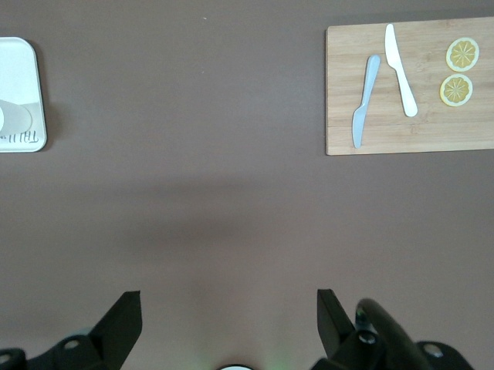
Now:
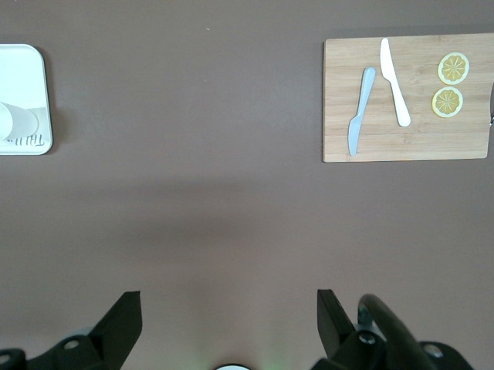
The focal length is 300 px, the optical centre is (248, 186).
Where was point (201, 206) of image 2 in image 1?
[201, 202]
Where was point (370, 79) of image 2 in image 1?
[375, 68]
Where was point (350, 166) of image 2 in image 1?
[355, 158]
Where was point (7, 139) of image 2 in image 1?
[0, 135]
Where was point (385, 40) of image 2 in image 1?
[390, 26]
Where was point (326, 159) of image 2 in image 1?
[329, 152]
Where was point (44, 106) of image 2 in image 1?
[37, 102]
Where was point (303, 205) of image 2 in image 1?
[306, 200]
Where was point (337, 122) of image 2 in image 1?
[341, 114]
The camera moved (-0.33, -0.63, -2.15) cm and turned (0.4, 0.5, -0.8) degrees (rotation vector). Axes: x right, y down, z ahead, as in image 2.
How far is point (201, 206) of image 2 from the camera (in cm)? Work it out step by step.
Same point in image 1: (201, 202)
Lens distortion: small
Corrected for the turn = (201, 202) rotated by (-0.4, -0.5, 0.8) degrees = (198, 203)
Disparity in x = 198 - 201 = -3 px, too small to triangulate
Depth ~ 64.6 cm
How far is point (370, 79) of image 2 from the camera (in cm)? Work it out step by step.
Same point in image 1: (375, 68)
Lens distortion: small
Corrected for the turn = (375, 68) rotated by (-0.4, -0.5, 0.8) degrees = (373, 73)
Disparity in y = 73 - 79 = -6 px, too small to triangulate
Depth ~ 58.3 cm
